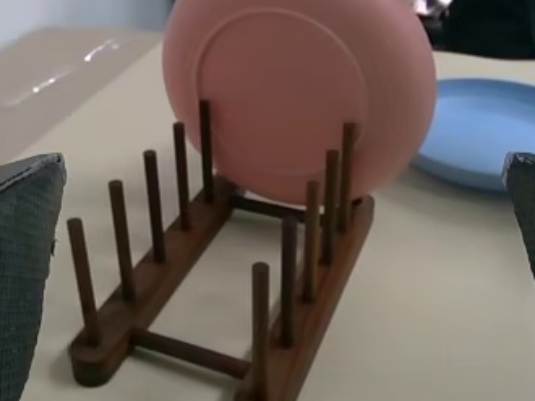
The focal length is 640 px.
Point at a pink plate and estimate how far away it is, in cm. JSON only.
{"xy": [292, 34], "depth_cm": 38.5}
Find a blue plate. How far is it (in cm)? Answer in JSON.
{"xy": [487, 117], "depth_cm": 59.2}
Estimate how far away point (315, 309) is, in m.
0.352
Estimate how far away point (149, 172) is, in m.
0.365
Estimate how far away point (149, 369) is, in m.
0.338
